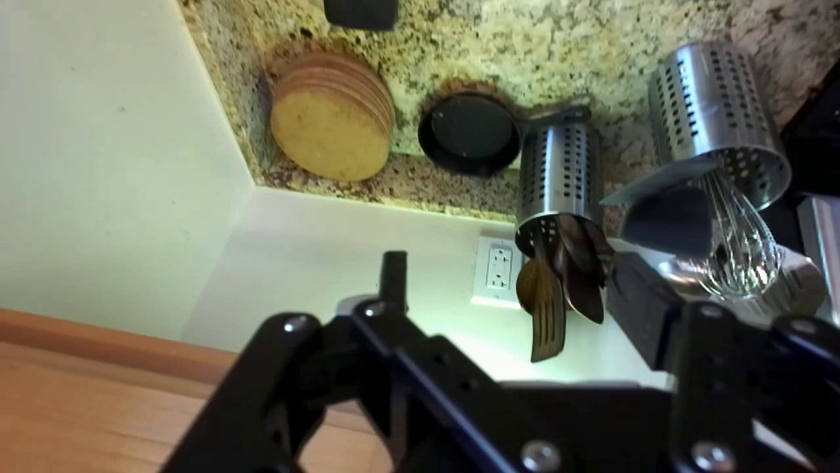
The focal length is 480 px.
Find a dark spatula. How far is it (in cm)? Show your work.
Position in the image: (666, 225)
Edge pixels: (624, 221), (710, 221)
Apparent span = 710 − 624 = 86 px
Real span ≈ 7.9 cm
Depth = focal length × real span / apparent span = 480 × 7.9 / 86 = 44.1 cm
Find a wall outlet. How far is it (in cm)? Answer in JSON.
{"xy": [497, 255], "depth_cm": 72.4}
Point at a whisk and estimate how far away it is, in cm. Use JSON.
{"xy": [742, 265], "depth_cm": 54.5}
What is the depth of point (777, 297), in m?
0.53
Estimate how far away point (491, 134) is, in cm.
74.1
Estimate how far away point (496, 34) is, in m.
0.62
